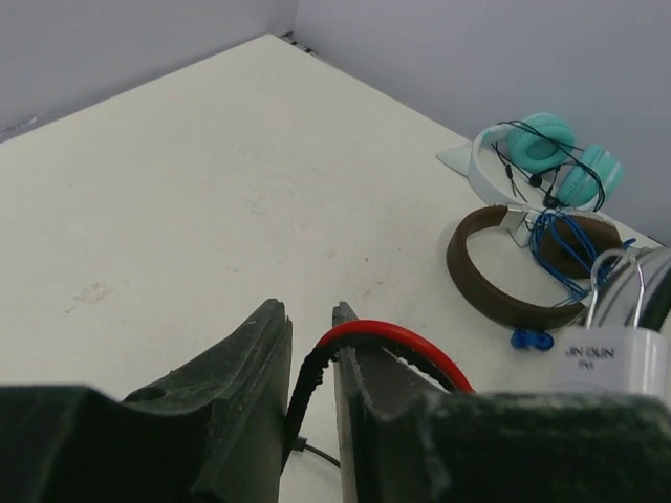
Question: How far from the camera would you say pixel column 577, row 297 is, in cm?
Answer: 49.5 cm from the camera.

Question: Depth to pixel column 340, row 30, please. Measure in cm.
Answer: I'd estimate 74.7 cm.

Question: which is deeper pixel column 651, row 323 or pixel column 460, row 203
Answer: Pixel column 460, row 203, it's more distant.

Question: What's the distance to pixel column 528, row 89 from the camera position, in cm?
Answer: Close to 64.6 cm.

